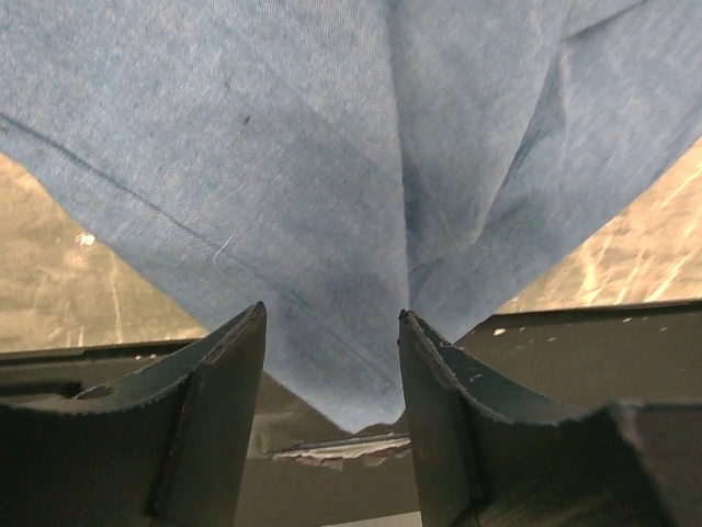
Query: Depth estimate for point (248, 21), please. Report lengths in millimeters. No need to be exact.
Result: 120
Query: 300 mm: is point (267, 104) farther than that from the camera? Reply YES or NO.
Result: NO.
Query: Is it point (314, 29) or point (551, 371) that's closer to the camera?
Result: point (314, 29)
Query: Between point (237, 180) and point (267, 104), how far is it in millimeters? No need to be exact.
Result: 27
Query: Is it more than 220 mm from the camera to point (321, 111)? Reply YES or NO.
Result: NO.
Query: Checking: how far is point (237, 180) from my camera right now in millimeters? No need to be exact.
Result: 141
